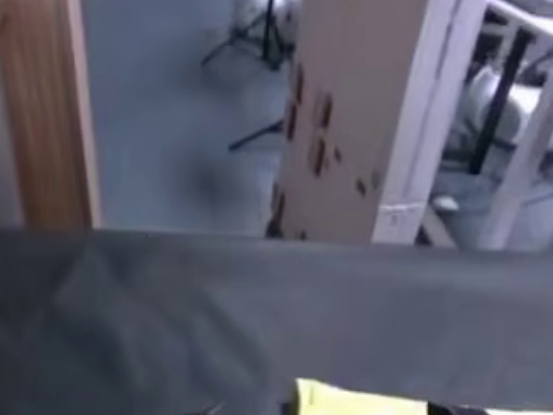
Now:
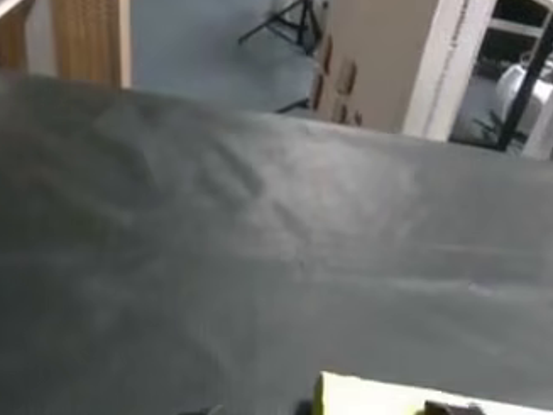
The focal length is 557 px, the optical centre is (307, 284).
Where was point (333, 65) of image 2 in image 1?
[306, 94]
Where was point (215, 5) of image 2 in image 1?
[175, 25]
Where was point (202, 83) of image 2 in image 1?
[168, 111]
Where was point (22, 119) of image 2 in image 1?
out of view
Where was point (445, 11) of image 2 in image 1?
[426, 47]
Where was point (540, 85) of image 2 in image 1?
[515, 89]
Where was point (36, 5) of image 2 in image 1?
out of view
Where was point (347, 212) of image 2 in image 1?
hidden
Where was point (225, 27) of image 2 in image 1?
[187, 48]
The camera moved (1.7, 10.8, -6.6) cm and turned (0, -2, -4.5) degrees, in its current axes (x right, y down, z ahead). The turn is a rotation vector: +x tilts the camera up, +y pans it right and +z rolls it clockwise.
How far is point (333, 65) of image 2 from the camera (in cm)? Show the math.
In image 1: (306, 94)
Lens distortion: small
Without the rotation = (306, 94) rotated by (0, 2, 4.5) degrees = (340, 95)
Parallax in y = 95 - 65 = 30 px
Pixels from centre = 95 - 284 = -189 px
Depth = (focal length * move down - pixels from centre * move ahead) / parallax = (557 * 10.8 - (-189) * (-6.6)) / 30 = (6015.6 - 1247.4) / 30 = 4768.2 / 30 = 158.9 cm
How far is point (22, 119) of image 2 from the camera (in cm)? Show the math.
In image 1: out of view, so can't triangulate
Estimated depth ≈ 37.5 cm
